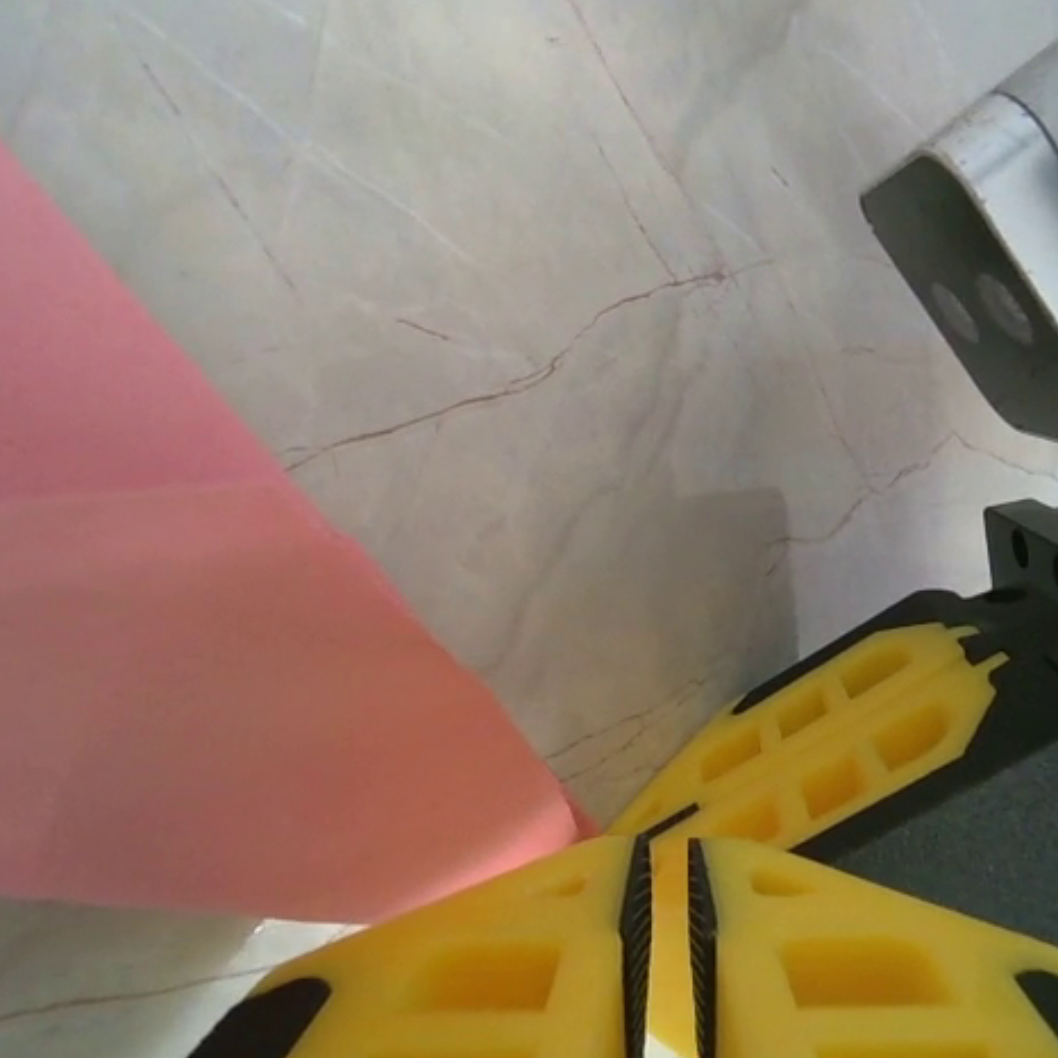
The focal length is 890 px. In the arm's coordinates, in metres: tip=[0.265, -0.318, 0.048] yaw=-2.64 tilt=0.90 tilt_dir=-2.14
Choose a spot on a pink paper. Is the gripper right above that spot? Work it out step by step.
Pink paper: pixel (207, 718)
Where the gripper would land: (489, 812)
Gap right in the image ≈ -0.034 m
Gap up in the image ≈ 0.019 m
Image right, in the arm's axes = (cos(yaw), sin(yaw)) = (cos(-2.64), sin(-2.64)) = (-0.877, -0.481)
Image up, in the arm's axes = (-sin(yaw), cos(yaw)) = (0.481, -0.877)
Move = gap right × image right + gap up × image up = -0.034 × (-0.877, -0.481) + 0.019 × (0.481, -0.877) = (0.039, 0.000) m
Goal = tip + move = (0.265, -0.318) + (0.039, 0.000) = (0.304, -0.318) m
Length of the move = √(0.039² + 0.000²) = 0.039 m
Lined up (within 0.02 m)? 0.039 ≥ 0.02, so no
